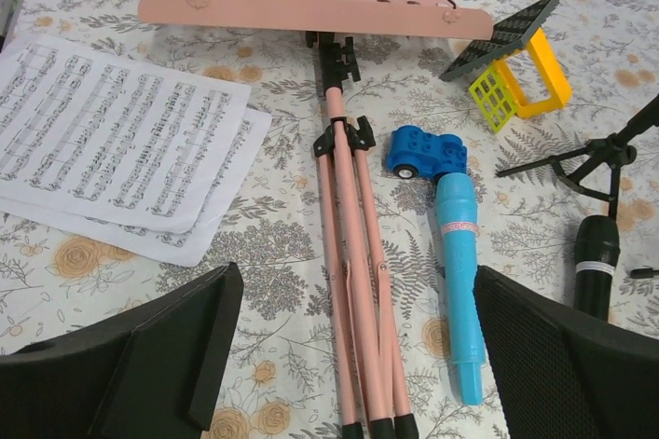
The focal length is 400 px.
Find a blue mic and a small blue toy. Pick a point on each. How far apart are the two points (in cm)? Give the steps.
Blue mic: pixel (457, 205), depth ≈ 42.8 cm
Small blue toy: pixel (427, 155), depth ≈ 45.4 cm
Offset across the image ≈ 6.4 cm
Depth offset = 45.4 - 42.8 = 2.6 cm
Total distance = √(offset across the image² + depth offset²) = √(6.4² + 2.6²) = 6.9 cm
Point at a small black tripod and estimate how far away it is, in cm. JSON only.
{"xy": [610, 150], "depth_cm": 42.6}
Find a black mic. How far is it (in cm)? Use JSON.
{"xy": [597, 248], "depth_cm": 42.9}
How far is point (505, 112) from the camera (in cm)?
53.0
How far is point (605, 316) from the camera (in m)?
0.41
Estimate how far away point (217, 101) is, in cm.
48.3
